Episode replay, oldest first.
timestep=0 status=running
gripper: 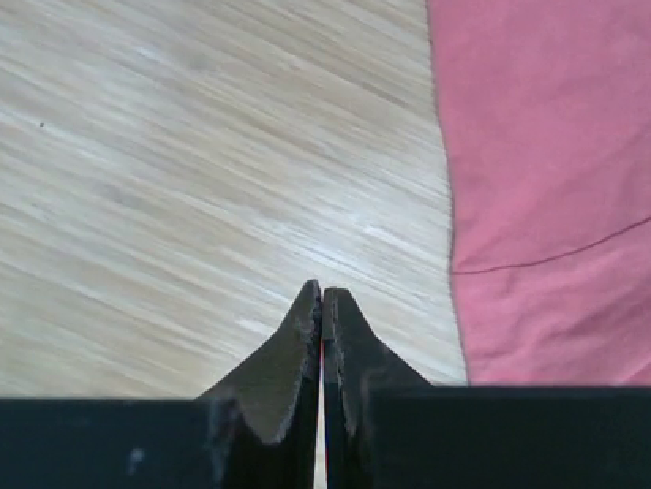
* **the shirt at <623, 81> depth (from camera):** 25.6 centimeters
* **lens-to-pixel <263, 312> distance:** 29.7 centimeters
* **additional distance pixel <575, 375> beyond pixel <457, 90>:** 4.7 centimeters
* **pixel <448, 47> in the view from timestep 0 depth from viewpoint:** 25.3 centimeters
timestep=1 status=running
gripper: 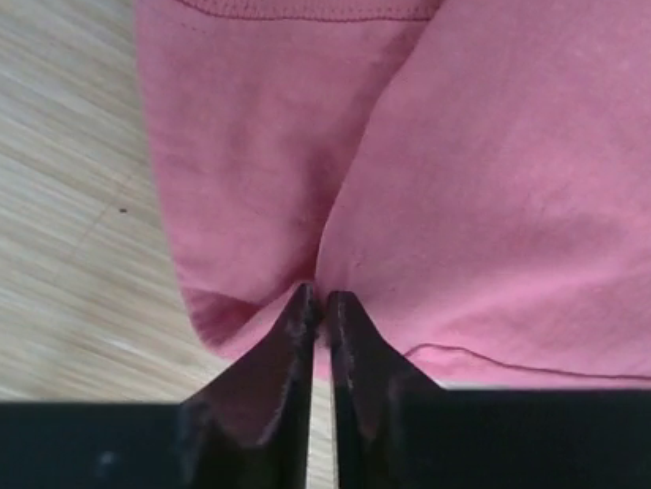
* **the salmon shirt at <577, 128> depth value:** 14.4 centimeters
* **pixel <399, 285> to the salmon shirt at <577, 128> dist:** 5.9 centimeters
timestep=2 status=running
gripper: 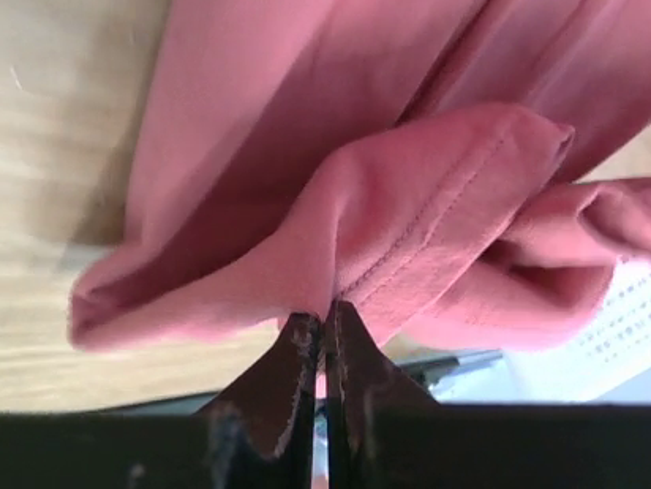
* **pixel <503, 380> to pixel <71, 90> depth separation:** 71.9 centimeters
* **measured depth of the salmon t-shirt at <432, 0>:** 16.5 centimeters
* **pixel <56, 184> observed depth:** 16.8 centimeters
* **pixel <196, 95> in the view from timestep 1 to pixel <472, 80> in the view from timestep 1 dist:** 6.3 centimeters
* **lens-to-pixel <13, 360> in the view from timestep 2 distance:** 23.9 centimeters
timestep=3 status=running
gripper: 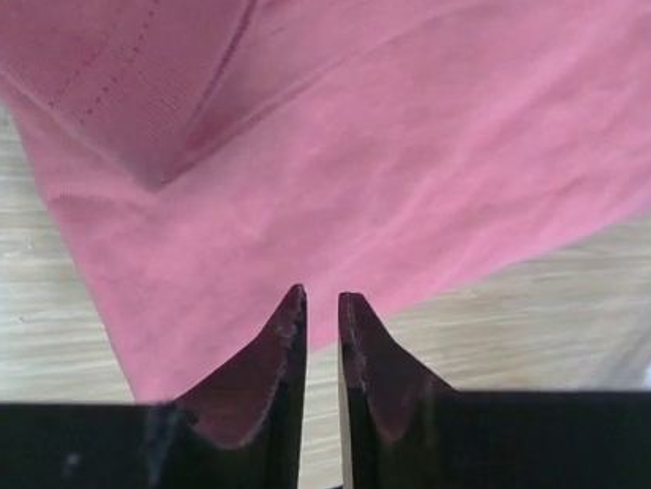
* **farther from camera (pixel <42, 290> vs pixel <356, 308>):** pixel <42, 290>
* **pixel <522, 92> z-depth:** 19.8 centimeters
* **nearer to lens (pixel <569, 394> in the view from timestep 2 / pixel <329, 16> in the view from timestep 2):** pixel <329, 16> in the view from timestep 2
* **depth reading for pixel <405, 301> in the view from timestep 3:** 23.8 centimeters
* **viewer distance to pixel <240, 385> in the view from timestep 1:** 8.9 centimeters
